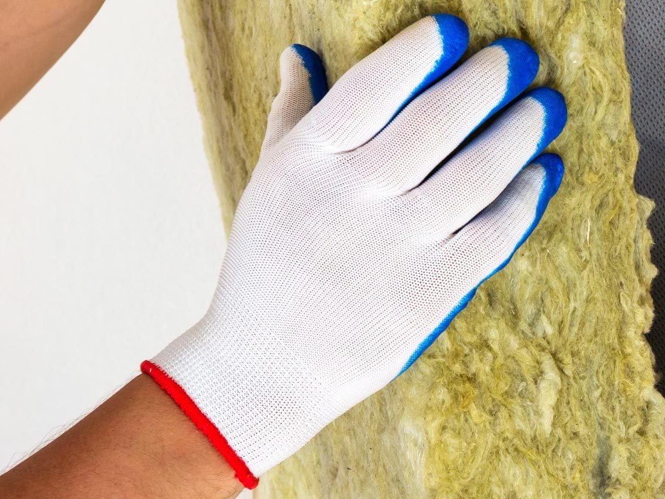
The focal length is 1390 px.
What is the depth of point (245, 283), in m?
0.63
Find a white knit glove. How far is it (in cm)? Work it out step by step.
Location: (364, 233)
Endpoints: (211, 437), (512, 41)
Apparent size = sqrt((512 - 211)^2 + (437 - 41)^2) = 497 px
Physical size ≈ 22.0 cm
Distance from the camera = focal length * physical size / apparent size = 1390 * 22.0 / 497 = 61.5 cm
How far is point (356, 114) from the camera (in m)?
0.60
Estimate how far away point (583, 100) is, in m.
0.66
